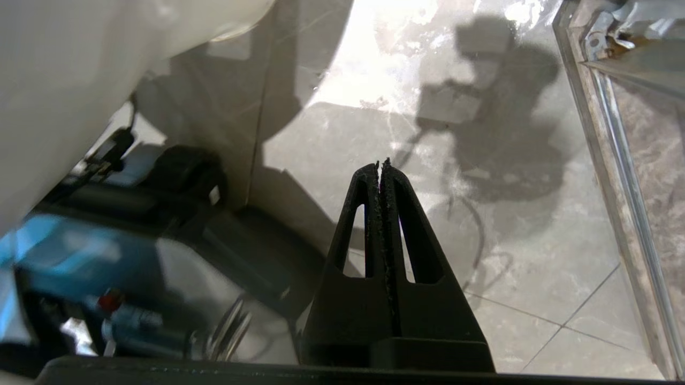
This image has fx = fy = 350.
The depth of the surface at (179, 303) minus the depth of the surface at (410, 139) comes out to -4.0 inches.
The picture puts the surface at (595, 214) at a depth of 20.0 inches.
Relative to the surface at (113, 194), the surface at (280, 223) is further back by 7.0 inches.
